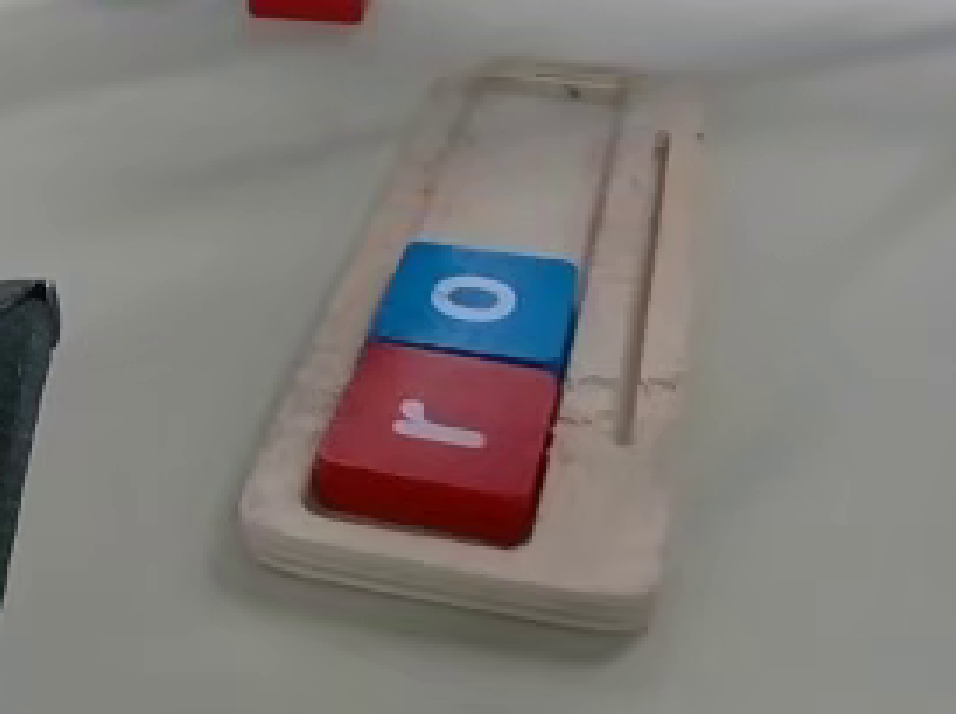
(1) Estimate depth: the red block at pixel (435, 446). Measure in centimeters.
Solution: 18.6 cm
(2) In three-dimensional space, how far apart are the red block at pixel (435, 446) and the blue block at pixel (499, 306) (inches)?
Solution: 1.4 in
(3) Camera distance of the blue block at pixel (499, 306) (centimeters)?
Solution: 21.4 cm
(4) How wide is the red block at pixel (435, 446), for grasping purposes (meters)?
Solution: 0.029 m
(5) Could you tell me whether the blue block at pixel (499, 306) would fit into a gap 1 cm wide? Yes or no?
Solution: no
